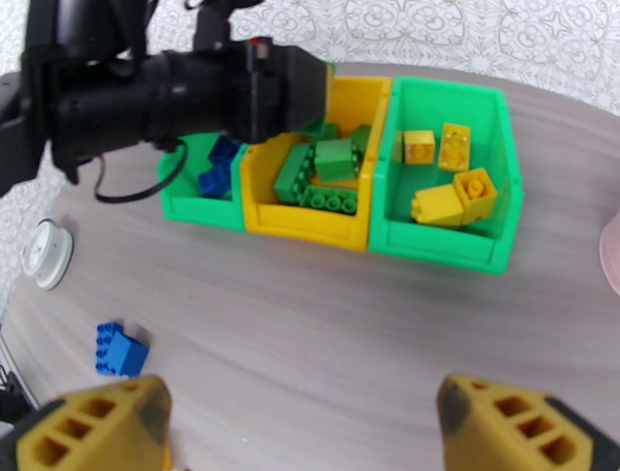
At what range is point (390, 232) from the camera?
25.5 centimetres

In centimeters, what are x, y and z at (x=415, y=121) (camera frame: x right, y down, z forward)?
(12.1, -13.0, 33.0)

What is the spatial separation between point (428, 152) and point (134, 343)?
0.372 m

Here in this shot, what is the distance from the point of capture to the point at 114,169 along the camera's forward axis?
0.511 meters

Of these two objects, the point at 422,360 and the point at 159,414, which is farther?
the point at 422,360

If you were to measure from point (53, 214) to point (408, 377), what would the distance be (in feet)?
2.325

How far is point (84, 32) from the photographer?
0.093m

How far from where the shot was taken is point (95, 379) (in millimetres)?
310

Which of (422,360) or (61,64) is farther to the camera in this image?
(422,360)

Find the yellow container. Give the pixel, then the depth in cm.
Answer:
(311, 221), 28.3 cm

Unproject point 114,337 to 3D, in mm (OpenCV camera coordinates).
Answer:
(-212, 110, 295)

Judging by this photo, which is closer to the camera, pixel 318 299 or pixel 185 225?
pixel 318 299

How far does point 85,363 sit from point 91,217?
25.6 cm

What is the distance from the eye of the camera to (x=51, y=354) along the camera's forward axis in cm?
35.0

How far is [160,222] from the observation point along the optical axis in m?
0.400

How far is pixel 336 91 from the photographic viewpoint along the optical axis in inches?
13.12

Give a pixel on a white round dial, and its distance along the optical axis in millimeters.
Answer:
[46, 252], 388 millimeters

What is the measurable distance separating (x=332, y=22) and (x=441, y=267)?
41.6 centimetres

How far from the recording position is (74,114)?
0.118m
